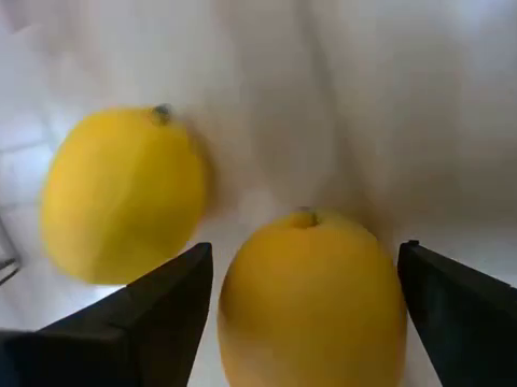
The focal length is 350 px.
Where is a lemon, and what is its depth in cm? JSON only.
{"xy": [122, 194], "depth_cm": 9.8}
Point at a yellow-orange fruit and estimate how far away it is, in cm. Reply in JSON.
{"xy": [311, 301], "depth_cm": 8.2}
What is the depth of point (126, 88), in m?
0.135
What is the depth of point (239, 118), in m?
0.125
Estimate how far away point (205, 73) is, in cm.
12.3
